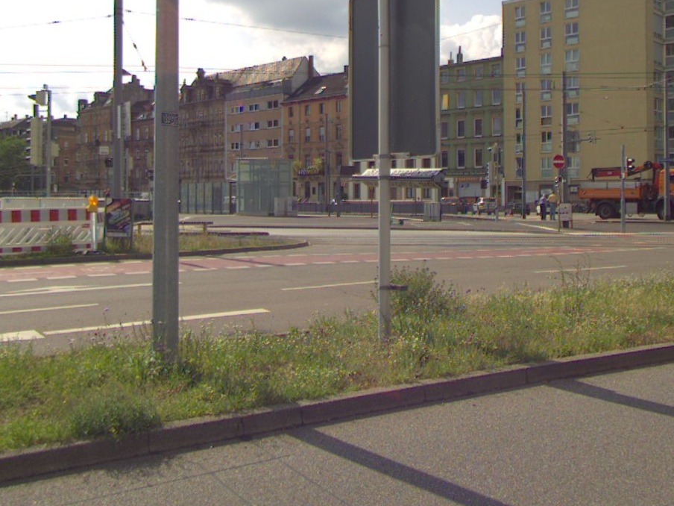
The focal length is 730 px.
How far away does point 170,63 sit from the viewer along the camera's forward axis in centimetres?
541

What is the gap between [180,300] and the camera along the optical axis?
393 inches

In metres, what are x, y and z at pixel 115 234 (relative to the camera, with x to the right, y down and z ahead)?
(-5.12, -0.39, 16.63)

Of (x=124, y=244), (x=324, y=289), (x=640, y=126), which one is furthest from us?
(x=640, y=126)

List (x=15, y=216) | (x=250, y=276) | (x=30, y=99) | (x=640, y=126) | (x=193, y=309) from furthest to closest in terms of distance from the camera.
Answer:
(x=640, y=126) → (x=30, y=99) → (x=15, y=216) → (x=250, y=276) → (x=193, y=309)

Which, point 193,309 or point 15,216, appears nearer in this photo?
point 193,309

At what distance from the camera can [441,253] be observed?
694 inches

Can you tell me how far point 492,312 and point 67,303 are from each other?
214 inches

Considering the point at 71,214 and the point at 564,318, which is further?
the point at 71,214

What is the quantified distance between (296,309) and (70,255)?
7866mm

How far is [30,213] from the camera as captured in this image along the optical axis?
1542 centimetres

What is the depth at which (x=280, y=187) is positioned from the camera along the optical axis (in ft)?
182

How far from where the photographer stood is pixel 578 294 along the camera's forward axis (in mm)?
8873

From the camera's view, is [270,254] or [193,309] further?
[270,254]

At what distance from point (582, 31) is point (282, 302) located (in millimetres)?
74621

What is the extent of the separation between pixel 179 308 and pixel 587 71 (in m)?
74.8

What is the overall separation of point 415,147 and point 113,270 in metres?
8.00

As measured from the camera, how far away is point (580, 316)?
7.64m

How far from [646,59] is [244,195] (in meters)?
44.0

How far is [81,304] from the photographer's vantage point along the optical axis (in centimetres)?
940

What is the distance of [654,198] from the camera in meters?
50.3

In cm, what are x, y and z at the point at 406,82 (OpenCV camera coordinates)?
(62, -148, 661)

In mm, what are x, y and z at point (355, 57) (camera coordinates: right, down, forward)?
(173, -1837, 7077)
